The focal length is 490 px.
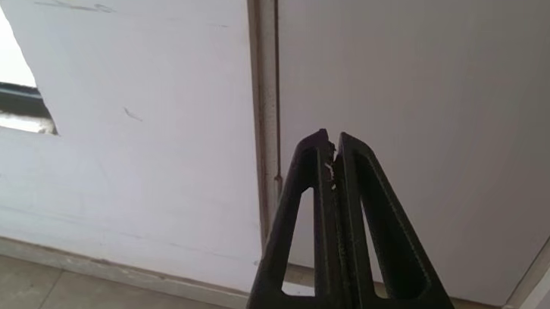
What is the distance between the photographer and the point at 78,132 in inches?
36.84

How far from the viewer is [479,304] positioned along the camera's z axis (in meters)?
1.047

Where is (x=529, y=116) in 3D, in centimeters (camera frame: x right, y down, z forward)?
(36.4, -5.5, 69.4)

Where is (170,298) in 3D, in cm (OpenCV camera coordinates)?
(-27.2, 37.5, 127.8)

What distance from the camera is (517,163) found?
0.758 metres

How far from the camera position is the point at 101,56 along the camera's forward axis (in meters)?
0.786

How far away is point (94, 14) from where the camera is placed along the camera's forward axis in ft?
2.404

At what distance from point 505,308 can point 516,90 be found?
0.577m

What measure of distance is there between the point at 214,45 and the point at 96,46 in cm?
19.9

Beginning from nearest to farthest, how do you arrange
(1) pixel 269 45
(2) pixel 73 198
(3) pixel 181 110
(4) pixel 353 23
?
(4) pixel 353 23 → (1) pixel 269 45 → (3) pixel 181 110 → (2) pixel 73 198

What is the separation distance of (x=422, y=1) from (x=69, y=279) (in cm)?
114.8

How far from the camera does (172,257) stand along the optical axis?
3.860 ft

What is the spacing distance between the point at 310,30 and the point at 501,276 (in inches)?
25.24

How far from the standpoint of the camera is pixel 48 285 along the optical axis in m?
1.312

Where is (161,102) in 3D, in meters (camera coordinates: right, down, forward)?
(-0.186, -0.086, 0.822)

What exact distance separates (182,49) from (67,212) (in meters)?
0.612

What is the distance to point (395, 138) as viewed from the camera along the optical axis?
0.785 meters

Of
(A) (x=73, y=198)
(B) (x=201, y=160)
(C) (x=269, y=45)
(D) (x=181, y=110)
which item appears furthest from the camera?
(A) (x=73, y=198)

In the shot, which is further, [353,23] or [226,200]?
[226,200]

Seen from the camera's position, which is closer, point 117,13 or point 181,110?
point 117,13

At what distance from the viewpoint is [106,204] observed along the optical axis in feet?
3.547

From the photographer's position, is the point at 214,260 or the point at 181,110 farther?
the point at 214,260

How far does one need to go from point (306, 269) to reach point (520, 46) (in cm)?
67.0
